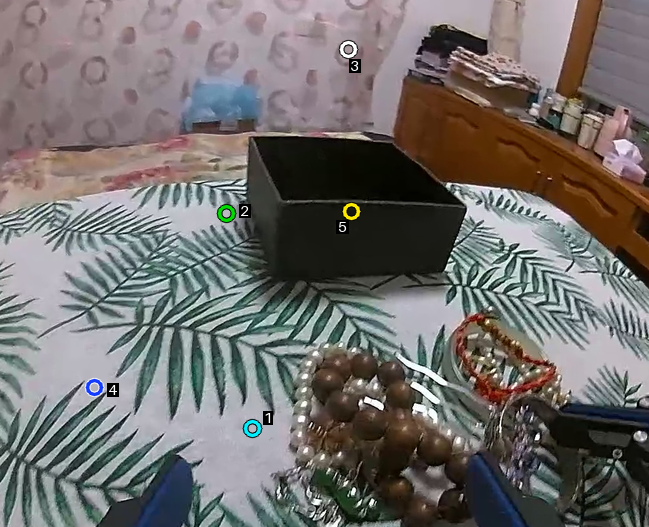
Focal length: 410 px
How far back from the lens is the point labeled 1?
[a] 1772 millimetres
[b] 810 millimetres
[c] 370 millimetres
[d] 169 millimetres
[d] 169 millimetres
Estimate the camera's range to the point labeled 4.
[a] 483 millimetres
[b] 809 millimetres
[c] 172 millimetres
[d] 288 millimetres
[c] 172 millimetres
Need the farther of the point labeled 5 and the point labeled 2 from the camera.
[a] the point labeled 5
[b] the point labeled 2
[b] the point labeled 2
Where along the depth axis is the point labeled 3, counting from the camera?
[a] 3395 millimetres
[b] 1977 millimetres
[b] 1977 millimetres
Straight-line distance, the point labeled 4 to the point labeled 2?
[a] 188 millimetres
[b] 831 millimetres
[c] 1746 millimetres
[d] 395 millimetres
[a] 188 millimetres
